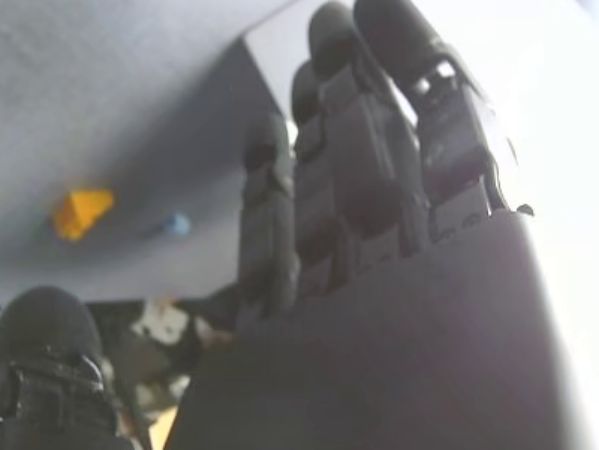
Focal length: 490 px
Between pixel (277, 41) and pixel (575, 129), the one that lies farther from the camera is pixel (277, 41).
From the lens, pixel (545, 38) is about 22.3 cm away.
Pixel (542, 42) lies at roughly 22.3 cm from the camera.
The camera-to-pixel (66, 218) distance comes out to 34.6 cm.
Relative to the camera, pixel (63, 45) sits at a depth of 21.4 cm.
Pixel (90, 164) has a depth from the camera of 31.5 cm.
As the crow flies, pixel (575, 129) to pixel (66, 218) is 31.6 cm.
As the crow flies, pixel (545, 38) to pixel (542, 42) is 0.3 cm.
